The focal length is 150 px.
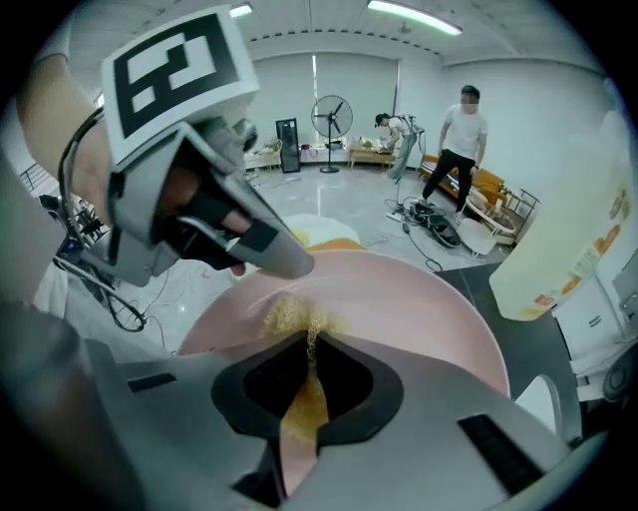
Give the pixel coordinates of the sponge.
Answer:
(296, 316)

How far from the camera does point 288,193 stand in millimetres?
2047

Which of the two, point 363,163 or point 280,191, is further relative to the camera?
point 363,163

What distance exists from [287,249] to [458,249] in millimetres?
1818

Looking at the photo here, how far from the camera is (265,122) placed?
2340 mm

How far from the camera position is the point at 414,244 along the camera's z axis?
1266 millimetres

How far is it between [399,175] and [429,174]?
2.056 ft

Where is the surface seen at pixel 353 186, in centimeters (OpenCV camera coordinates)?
(53.1, -106.0, 213.4)

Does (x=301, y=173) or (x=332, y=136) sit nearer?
(x=332, y=136)

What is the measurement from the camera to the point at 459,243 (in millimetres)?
1156

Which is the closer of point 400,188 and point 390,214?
point 390,214

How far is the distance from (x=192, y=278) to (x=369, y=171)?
125.87 inches

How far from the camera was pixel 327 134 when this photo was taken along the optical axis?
7.188 feet

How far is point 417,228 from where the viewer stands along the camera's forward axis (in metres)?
1.424

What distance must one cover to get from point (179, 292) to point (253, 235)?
5.006 feet

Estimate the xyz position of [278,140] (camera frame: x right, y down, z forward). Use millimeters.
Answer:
(-687, -2005, 2189)

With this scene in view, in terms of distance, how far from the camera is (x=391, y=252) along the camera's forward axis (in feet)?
3.979

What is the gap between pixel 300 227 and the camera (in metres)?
1.157
